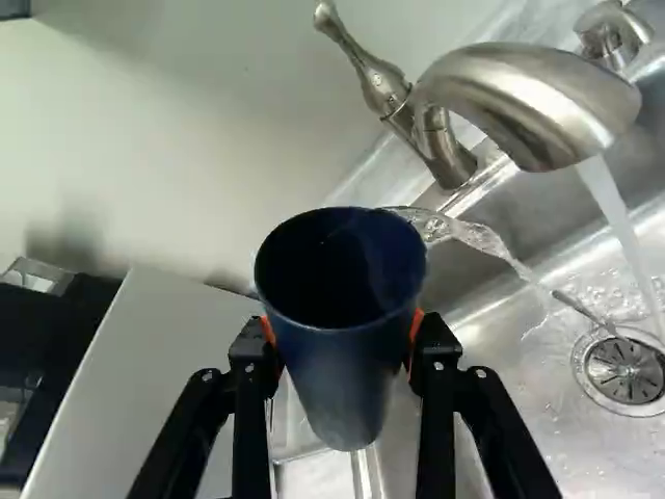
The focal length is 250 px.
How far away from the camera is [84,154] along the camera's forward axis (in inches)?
14.80

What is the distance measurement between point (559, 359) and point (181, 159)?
67.6 cm

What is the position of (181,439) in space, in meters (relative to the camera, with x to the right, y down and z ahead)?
(-0.060, 0.067, 0.092)

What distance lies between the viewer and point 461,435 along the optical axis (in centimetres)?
41.1

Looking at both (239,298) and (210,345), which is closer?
(210,345)

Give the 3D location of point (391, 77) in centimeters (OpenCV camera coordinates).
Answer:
(5.1, -19.1, 26.0)

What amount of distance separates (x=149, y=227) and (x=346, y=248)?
51.5 cm

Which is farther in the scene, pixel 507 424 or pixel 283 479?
pixel 283 479

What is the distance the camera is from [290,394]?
0.489m

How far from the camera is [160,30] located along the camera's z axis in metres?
0.291

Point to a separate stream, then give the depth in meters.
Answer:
(622, 234), 0.158 meters

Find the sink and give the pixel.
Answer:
(561, 428)

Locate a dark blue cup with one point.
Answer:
[348,364]

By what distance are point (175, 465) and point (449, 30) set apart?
0.495 metres

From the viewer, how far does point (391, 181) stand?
448mm

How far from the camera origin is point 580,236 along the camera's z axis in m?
0.382

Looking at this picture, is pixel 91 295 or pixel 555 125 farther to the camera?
pixel 91 295

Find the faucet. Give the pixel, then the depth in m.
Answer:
(530,99), 0.114 m

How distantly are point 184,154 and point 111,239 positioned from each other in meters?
0.263

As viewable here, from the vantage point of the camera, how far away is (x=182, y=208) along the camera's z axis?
46.6 centimetres

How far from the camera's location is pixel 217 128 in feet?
1.237
